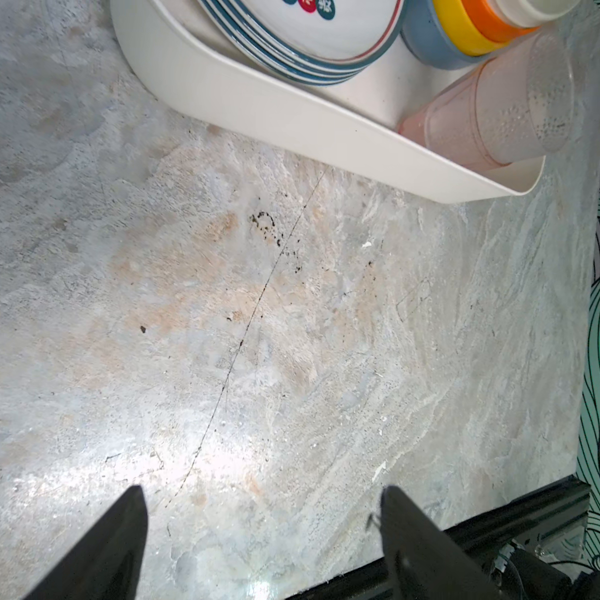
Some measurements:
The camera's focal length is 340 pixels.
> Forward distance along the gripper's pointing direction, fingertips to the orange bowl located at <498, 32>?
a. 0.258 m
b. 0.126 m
a
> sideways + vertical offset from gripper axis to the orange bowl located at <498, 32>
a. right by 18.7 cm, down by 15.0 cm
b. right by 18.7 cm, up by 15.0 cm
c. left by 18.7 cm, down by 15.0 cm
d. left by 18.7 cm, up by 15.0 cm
b
